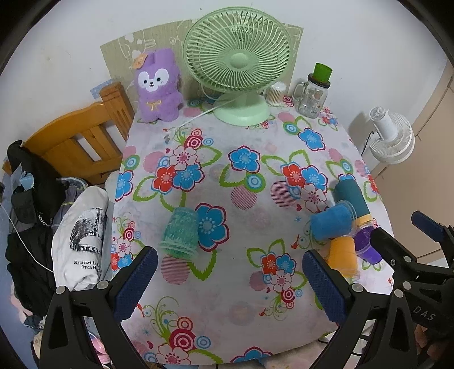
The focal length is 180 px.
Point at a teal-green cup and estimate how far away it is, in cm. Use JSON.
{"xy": [179, 232], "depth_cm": 26.5}
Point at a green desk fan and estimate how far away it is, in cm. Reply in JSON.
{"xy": [237, 71], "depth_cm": 27.0}
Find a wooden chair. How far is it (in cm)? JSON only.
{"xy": [97, 139], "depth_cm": 50.7}
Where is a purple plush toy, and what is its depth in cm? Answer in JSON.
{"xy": [158, 84], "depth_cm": 36.4}
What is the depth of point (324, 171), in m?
0.396
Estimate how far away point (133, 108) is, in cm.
48.3
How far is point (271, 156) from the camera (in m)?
0.410
